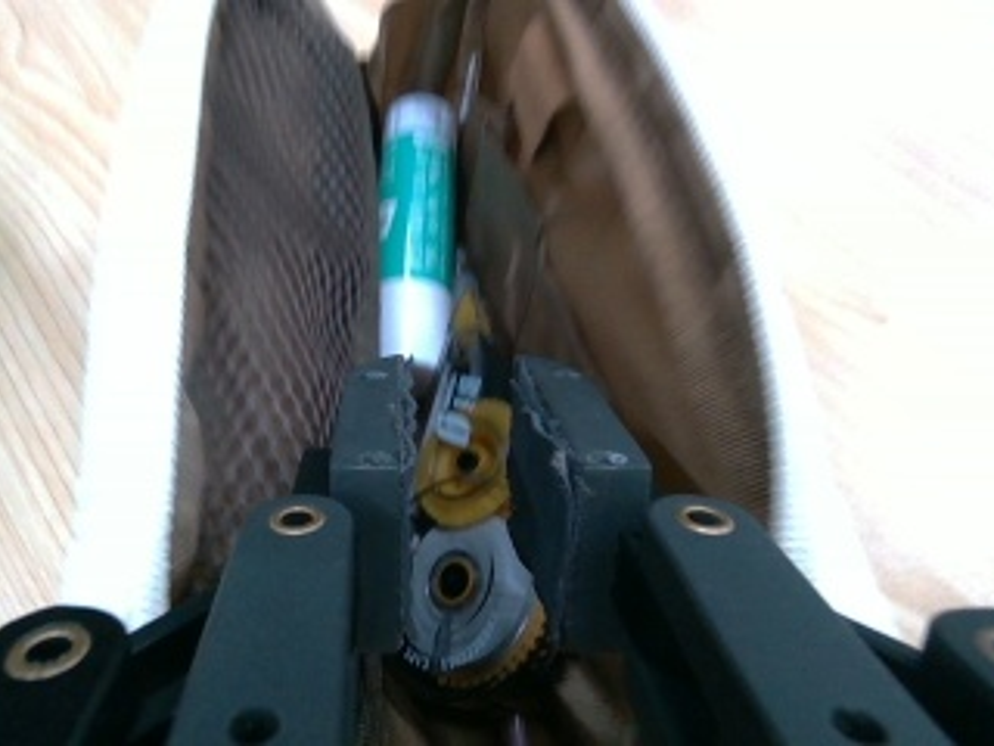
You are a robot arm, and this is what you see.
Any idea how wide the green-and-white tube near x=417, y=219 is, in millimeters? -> The green-and-white tube near x=417, y=219: about 20 mm.
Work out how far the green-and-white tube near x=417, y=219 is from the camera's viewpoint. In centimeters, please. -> The camera is 18.3 cm from the green-and-white tube near x=417, y=219.
